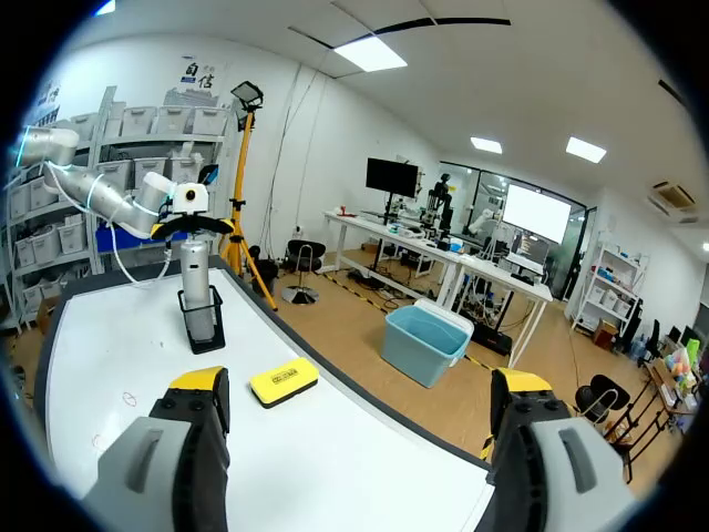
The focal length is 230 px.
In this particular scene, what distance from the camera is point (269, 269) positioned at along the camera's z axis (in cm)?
208.3

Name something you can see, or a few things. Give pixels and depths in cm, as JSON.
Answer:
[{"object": "eraser", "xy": [285, 382], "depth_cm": 31.2}]

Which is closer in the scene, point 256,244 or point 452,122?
point 256,244

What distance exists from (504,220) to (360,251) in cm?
270.7

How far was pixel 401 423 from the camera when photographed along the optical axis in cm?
30.8

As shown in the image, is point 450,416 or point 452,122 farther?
point 452,122

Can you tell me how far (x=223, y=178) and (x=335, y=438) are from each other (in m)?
2.485

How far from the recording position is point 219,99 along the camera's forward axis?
1515 mm

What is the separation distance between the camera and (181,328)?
375 mm

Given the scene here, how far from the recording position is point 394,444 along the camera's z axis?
26.5cm

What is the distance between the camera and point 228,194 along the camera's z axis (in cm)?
209.4

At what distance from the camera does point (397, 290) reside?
283.6cm

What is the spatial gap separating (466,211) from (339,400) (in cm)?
591.6

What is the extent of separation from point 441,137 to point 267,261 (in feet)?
14.447

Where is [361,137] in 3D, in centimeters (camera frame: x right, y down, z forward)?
(2.3, -209.3, 324.8)

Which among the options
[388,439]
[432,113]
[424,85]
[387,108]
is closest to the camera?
[388,439]

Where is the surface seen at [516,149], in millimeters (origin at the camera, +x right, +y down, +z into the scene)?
(2979, -2325, 3253)

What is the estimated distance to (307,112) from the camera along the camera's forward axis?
241.2 cm
